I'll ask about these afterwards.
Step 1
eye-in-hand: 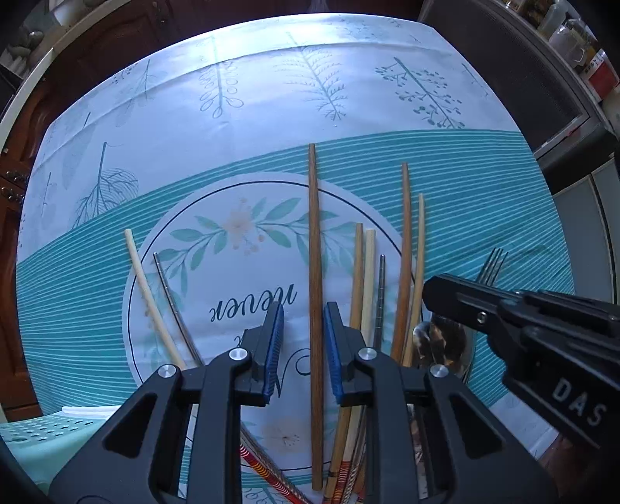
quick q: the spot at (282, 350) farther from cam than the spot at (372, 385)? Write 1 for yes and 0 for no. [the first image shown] 1
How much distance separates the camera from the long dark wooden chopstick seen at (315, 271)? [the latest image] Around 132 millimeters.
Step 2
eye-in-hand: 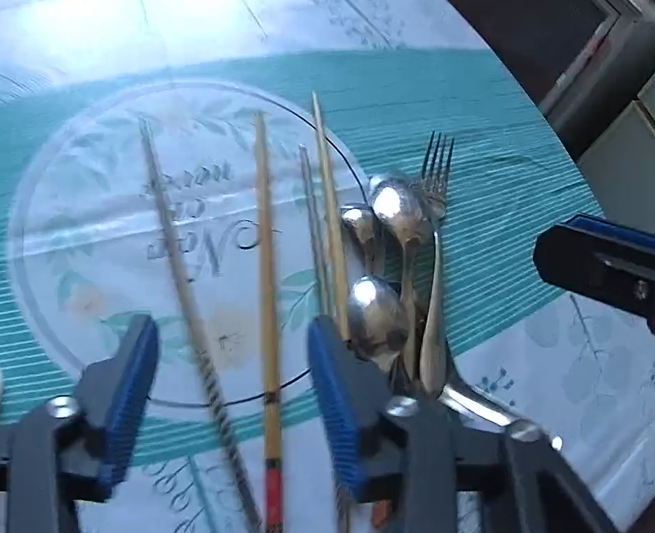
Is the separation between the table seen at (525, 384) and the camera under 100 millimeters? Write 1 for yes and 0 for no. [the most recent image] 0
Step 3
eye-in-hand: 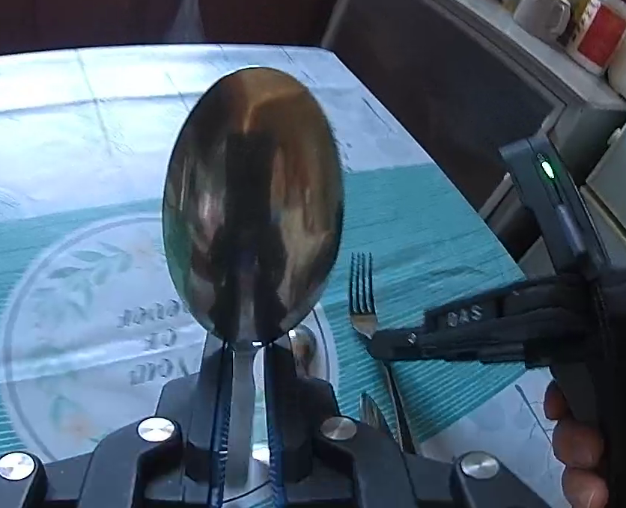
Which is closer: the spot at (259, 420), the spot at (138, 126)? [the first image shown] That's the spot at (259, 420).
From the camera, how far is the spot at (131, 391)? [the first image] It's 116 millimeters away.
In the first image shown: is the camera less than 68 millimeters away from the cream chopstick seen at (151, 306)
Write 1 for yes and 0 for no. 0
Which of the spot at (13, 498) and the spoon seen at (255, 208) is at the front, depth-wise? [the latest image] Pretty sure it's the spot at (13, 498).
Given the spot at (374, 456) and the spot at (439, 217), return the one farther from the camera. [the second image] The spot at (439, 217) is further away.
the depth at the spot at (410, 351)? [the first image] About 120 millimeters.
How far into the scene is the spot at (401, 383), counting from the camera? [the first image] About 61 millimeters.
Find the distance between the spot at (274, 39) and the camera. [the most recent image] Estimated at 987 millimeters.
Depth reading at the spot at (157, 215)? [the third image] Depth: 310 millimeters.
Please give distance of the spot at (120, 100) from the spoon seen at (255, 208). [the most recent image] About 357 millimeters apart.
